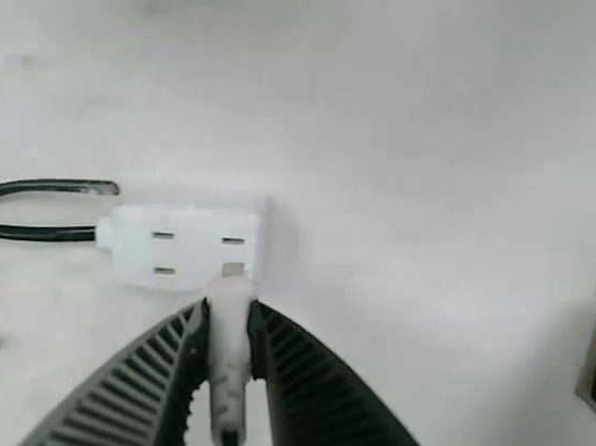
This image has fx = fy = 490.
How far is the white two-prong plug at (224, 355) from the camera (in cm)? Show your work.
Actual size: about 1.0 cm
Edge pixels: (208, 355), (250, 355)
Size in pixels = 250 - 208 = 42 px
Distance = focal length * actual size / size in pixels = 490 * 1.0 / 42 = 11.7 cm
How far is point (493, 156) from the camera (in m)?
0.158
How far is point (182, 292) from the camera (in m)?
0.174
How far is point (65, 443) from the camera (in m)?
0.082
